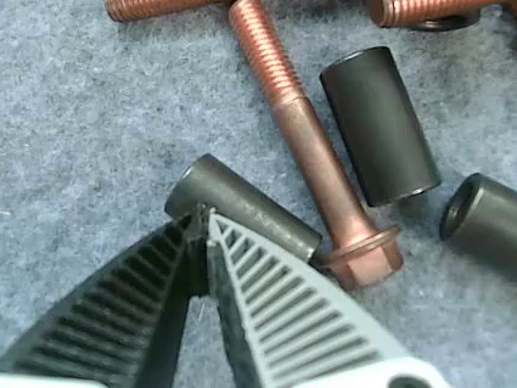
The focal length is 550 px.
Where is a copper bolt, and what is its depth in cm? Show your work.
Pixel: (365, 256)
Edges: (240, 45), (382, 279)
Size in pixels = sqrt((382 - 240)^2 + (279 - 45)^2) = 274 px
Real size: about 6.5 cm
Distance from the camera = focal length * real size / size in pixels = 550 * 6.5 / 274 = 13.0 cm
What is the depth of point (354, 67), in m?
0.12
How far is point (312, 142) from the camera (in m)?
0.13
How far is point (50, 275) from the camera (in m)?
0.14
